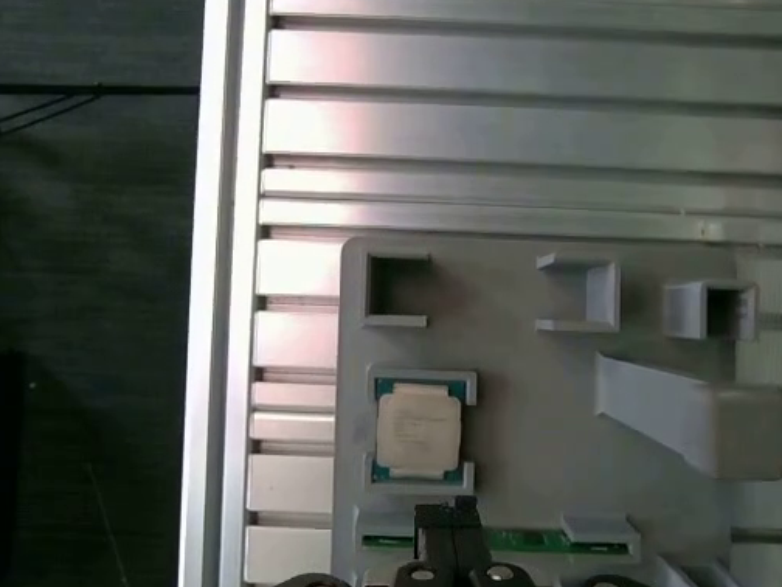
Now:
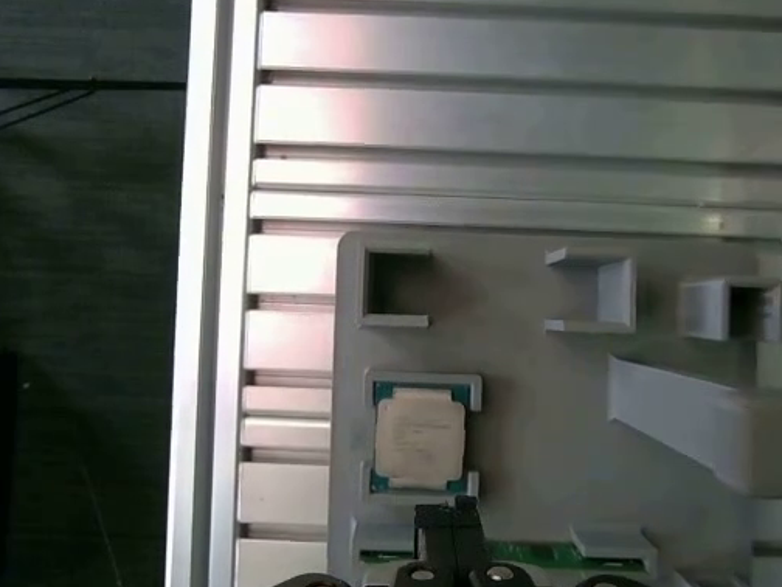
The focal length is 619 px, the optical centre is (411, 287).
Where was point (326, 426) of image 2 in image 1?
[331, 420]
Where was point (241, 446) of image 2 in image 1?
[250, 439]
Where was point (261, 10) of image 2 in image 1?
[269, 28]
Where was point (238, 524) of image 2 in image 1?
[247, 512]
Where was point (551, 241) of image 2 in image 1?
[542, 246]
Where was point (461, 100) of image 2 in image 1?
[457, 113]
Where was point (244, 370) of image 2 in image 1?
[253, 367]
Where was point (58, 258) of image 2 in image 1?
[63, 260]
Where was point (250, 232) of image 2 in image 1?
[259, 237]
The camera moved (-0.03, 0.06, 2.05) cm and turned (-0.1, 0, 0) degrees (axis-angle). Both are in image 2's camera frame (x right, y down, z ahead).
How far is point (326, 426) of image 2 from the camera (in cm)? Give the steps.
In image 1: (331, 420)
Lens distortion: small
With the camera's turn undone = (331, 420) rotated by (0.1, 0, 0) degrees = (331, 419)
Shift in y = 419 - 426 = -7 px, too small to triangulate
Depth by eye: about 32.0 cm
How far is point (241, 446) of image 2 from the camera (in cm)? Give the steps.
In image 1: (250, 439)
Lens distortion: small
With the camera's turn undone = (250, 439) rotated by (0.1, 0, 0) degrees = (250, 438)
Shift in x = 250 - 241 = 9 px, too small to triangulate
Depth by eye: about 32.2 cm
